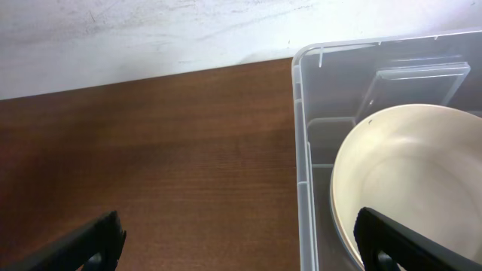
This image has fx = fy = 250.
The gap from the gripper tips to the container @ (358, 77) is around 0.25 meters.
